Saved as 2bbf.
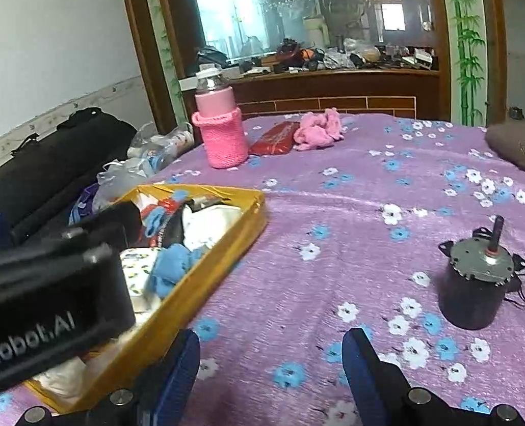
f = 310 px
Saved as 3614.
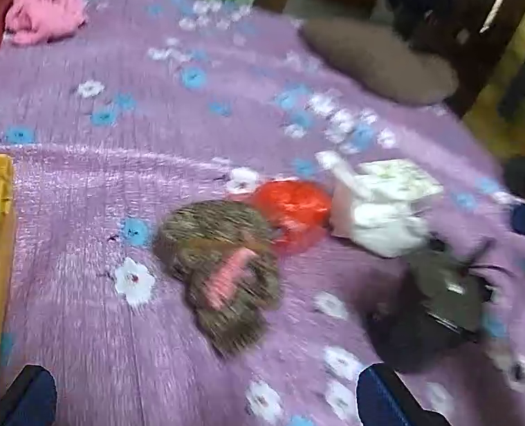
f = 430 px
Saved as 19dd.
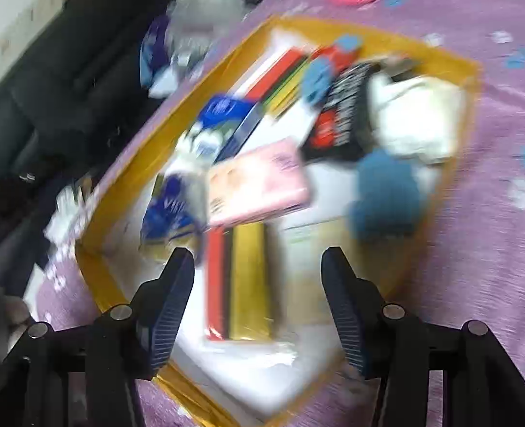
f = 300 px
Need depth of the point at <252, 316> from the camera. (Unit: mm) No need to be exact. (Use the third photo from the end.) That's 258 millimeters.
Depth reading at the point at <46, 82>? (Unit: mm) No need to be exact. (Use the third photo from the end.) Depth: 1194 millimeters.
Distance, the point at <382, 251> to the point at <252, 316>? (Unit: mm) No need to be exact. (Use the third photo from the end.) Straight line: 146 millimeters.
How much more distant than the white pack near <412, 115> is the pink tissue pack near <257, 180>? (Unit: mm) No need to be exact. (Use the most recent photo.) 41 millimeters behind.
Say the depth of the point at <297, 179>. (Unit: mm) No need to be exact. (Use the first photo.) Somewhere near 478 millimeters.
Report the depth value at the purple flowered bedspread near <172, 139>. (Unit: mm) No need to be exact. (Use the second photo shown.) 320 millimeters or so.
